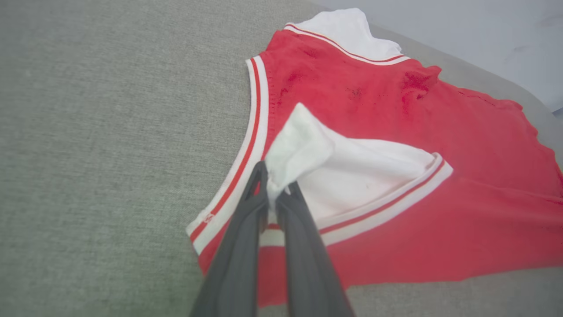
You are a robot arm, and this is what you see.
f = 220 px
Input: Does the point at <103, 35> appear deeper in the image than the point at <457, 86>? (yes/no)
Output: No
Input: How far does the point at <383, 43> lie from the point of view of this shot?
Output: 0.28m
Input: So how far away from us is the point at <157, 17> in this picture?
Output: 0.20m
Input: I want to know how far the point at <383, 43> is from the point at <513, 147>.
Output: 0.21m
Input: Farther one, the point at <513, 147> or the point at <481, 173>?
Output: The point at <513, 147>
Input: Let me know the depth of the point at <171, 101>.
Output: 0.16m
